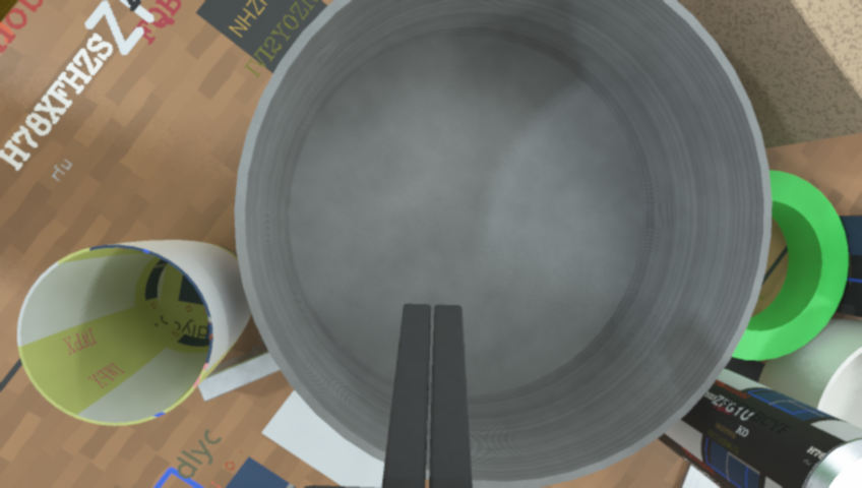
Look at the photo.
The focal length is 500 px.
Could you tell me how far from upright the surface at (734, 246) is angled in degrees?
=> 1°
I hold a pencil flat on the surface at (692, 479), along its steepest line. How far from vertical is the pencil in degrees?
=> 89°
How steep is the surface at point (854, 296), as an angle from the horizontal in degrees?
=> 90°
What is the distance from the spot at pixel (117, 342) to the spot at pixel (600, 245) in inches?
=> 10.1 in
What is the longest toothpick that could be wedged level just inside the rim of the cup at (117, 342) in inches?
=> 2.5 in
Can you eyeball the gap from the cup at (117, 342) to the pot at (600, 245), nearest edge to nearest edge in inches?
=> 0.5 in
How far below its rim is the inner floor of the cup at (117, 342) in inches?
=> 3.8 in
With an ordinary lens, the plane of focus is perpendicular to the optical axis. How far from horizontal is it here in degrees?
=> 8°
